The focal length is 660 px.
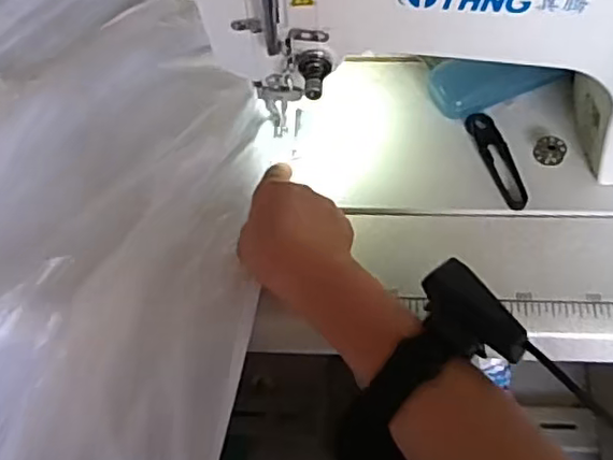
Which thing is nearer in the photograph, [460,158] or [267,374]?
[460,158]

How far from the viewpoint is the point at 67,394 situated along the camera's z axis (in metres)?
0.510

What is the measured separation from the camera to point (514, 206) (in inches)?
21.81

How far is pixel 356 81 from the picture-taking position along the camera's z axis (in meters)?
0.646

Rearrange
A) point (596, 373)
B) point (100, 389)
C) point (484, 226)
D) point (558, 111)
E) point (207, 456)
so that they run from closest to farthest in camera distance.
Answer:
1. point (207, 456)
2. point (100, 389)
3. point (484, 226)
4. point (558, 111)
5. point (596, 373)

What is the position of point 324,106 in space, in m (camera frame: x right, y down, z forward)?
(0.017, -0.116, 0.625)

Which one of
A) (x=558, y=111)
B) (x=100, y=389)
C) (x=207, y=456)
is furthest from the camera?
(x=558, y=111)

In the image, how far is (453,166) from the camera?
583mm

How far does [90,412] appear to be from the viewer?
0.496 meters

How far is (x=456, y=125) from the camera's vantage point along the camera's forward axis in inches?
23.70

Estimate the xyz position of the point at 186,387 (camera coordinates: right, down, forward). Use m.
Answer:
(-0.081, 0.107, 0.452)

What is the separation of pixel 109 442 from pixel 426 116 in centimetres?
38.6

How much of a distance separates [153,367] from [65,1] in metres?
0.458

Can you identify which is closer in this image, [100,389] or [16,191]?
[100,389]

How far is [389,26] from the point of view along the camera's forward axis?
44.9 centimetres

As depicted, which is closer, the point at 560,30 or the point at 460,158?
the point at 560,30

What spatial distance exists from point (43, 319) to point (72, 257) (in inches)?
2.23

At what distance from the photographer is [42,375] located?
1.720 feet

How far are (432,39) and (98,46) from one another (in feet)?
1.200

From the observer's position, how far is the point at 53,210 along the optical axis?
1.948 feet

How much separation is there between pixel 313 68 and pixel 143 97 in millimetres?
219

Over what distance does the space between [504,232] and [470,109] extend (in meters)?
0.127

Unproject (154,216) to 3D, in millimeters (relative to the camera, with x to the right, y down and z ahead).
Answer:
(-124, -11, 540)
